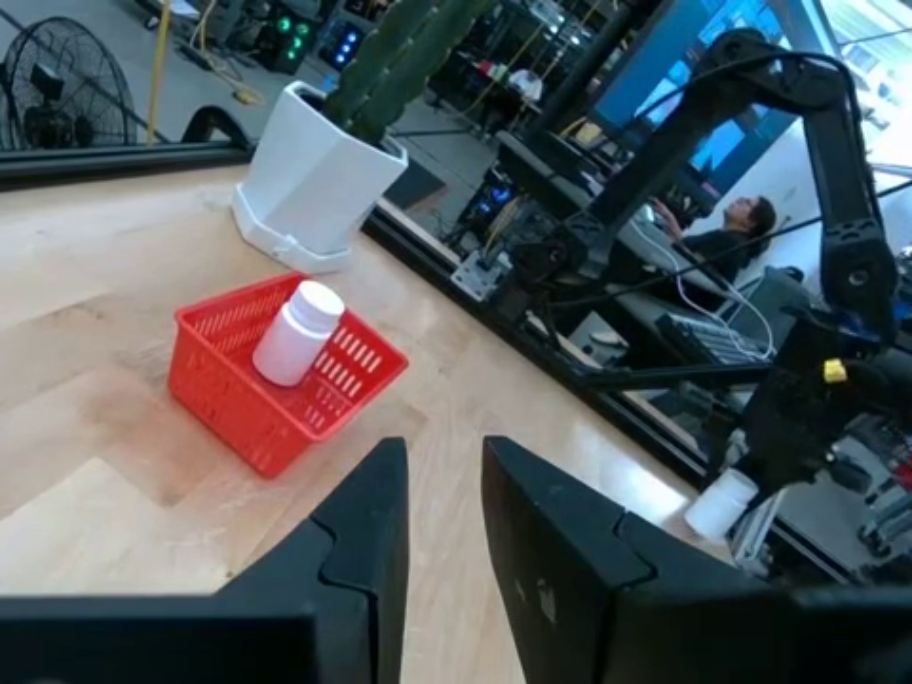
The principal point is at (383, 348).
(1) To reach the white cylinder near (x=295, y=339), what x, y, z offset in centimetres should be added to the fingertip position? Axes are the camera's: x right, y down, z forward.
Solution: (-7.0, -2.5, 31.1)
